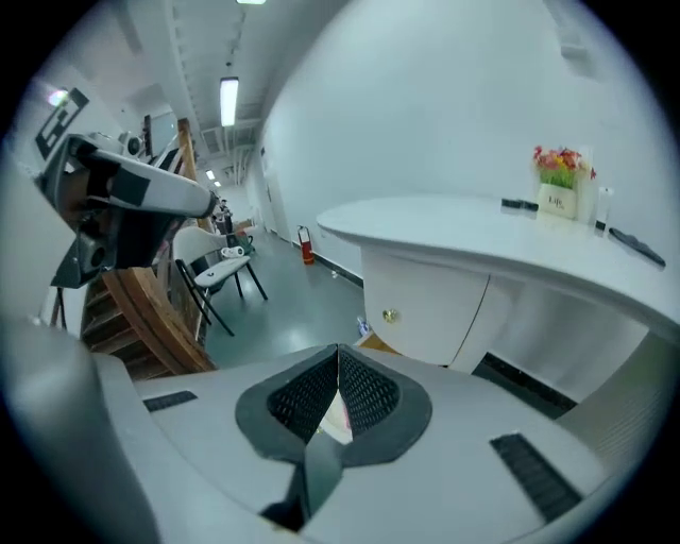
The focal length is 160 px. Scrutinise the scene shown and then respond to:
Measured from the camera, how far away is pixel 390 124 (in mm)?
596

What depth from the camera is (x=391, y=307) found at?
11.00 inches

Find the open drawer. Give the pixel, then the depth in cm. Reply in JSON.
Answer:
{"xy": [374, 343], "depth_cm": 45.4}

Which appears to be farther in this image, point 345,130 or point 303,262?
point 303,262

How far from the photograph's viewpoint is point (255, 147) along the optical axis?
276.5 cm

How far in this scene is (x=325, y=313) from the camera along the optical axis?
1.146m

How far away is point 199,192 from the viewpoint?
0.278 ft

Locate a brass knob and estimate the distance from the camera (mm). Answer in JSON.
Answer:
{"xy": [391, 316], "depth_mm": 273}

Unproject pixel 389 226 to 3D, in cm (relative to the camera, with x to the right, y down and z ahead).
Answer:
(5.7, -5.0, 17.6)

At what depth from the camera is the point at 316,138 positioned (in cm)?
110.2

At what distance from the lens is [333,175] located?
1.119 metres

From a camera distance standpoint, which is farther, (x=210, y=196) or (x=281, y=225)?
(x=281, y=225)

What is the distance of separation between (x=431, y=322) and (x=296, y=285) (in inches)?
56.22

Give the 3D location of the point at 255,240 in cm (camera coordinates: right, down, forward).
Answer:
(-198.9, -70.3, 348.6)

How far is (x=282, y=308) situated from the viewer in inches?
48.88

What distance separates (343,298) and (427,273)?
1.099m

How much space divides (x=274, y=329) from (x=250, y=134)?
12.661ft

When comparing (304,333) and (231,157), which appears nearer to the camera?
(304,333)

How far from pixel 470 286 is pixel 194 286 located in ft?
4.196
